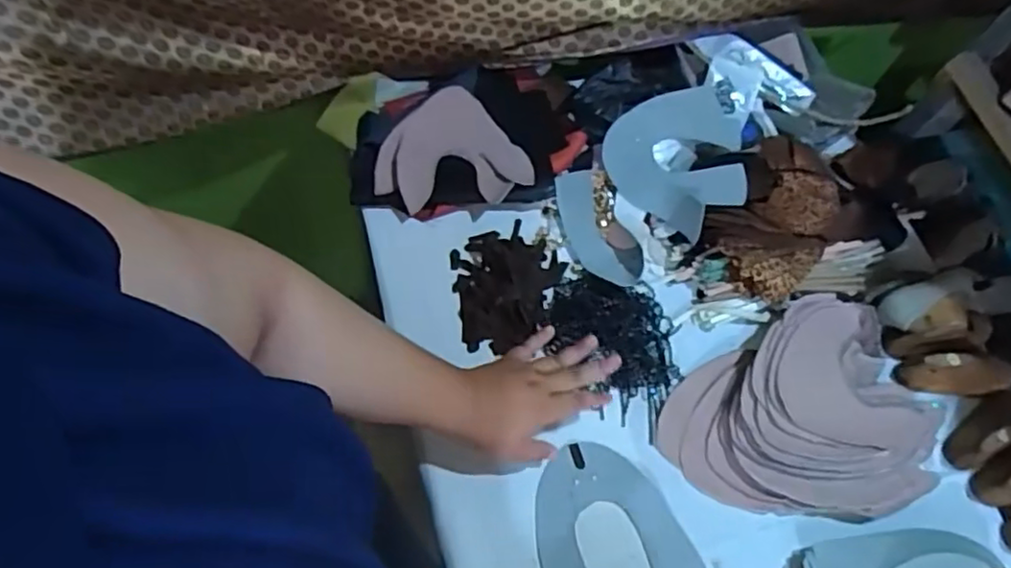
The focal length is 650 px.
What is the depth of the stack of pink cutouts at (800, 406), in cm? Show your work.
Endpoints: (658, 417), (945, 417)
Real size ≈ 31.1 cm
Apparent size = 945 - 658 = 287 px
Distance = focal length · real size / apparent size = 650 · 31.1 / 287 = 70.4 cm
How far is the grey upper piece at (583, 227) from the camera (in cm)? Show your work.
Endpoints: (561, 175), (630, 286)
Real size ≈ 15.9 cm
Apparent size = √((630 - 561)² + (286 - 175)²) = 131 px
Distance = focal length · real size / apparent size = 650 · 15.9 / 131 = 78.9 cm
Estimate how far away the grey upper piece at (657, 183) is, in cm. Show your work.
Endpoints: (655, 97), (741, 205)
Real size ≈ 17.4 cm
Apparent size = √((741 - 655)² + (205 - 97)²) = 138 px
Distance = focal length · real size / apparent size = 650 · 17.4 / 138 = 82.0 cm
